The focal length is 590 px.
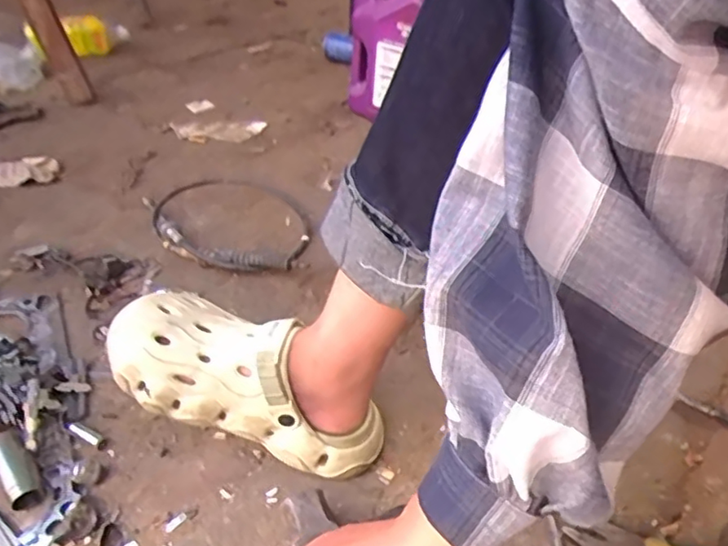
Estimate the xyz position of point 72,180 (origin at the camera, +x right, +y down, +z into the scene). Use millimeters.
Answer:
(-426, -136, 893)

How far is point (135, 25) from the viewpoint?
1.387 m

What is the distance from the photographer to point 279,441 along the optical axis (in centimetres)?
53.5

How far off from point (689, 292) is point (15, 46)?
1.115 metres

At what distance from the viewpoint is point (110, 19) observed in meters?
1.283

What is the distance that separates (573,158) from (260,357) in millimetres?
311

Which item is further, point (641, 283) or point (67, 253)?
point (67, 253)

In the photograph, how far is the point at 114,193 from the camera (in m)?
0.884

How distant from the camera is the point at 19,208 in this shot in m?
0.827

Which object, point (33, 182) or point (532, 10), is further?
point (33, 182)

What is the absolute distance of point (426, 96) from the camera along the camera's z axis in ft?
1.207

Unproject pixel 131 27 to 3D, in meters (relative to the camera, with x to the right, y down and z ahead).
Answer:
(-0.522, -0.555, 1.365)

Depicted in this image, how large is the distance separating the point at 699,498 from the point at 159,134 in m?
0.968

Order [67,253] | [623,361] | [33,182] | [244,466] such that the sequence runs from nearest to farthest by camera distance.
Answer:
[623,361] → [244,466] → [67,253] → [33,182]

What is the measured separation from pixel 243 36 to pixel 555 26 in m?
1.395

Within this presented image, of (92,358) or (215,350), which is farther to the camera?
(92,358)

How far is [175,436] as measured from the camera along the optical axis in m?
0.578

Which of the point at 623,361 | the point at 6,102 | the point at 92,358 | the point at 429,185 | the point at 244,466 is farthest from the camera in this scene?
the point at 6,102

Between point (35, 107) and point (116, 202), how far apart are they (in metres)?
0.281

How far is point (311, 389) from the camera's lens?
514 mm

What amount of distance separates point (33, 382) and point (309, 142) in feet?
2.166

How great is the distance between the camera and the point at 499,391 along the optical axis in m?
0.329

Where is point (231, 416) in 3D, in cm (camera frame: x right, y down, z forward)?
(-11.5, 12.6, 52.2)
